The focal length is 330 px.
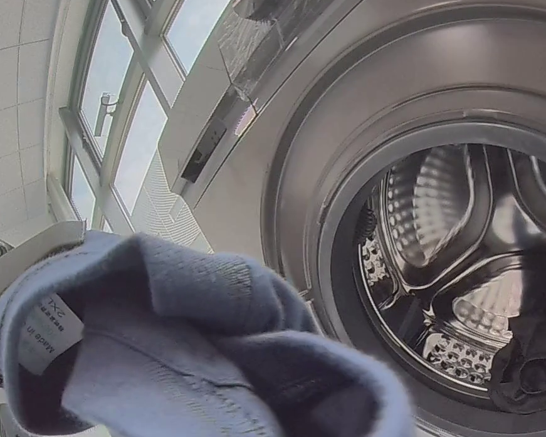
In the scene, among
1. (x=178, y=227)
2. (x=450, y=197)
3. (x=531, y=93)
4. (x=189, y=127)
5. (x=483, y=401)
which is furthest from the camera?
(x=178, y=227)

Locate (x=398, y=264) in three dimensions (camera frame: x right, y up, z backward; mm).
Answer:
(238, -81, -592)

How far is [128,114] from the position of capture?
7.133 ft

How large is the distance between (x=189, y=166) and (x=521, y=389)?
1.558ft

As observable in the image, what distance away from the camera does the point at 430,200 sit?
0.52m

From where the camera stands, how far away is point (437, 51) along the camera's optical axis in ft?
0.64

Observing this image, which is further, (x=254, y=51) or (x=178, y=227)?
(x=178, y=227)

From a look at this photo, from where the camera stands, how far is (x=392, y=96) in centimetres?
23.1

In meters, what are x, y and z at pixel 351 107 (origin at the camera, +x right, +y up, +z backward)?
(0.058, 0.090, -0.258)

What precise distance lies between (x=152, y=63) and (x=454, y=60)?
1.77m

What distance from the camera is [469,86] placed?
0.19 meters

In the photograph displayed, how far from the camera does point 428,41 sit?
19.8 cm

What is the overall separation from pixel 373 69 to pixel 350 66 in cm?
1.9

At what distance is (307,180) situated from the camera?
0.31 meters

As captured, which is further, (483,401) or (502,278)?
(502,278)

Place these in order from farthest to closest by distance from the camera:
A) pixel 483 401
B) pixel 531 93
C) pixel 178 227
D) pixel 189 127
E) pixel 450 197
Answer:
pixel 178 227 > pixel 450 197 > pixel 189 127 > pixel 483 401 > pixel 531 93

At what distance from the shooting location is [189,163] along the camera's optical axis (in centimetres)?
42.4

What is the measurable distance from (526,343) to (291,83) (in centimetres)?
37.5

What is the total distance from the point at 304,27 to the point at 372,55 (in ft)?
0.20

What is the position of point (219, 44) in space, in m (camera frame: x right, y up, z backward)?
(-0.060, 0.178, -0.337)

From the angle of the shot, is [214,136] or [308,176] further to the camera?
[214,136]

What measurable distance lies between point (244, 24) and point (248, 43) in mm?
22

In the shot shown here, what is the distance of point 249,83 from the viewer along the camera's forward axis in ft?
1.03
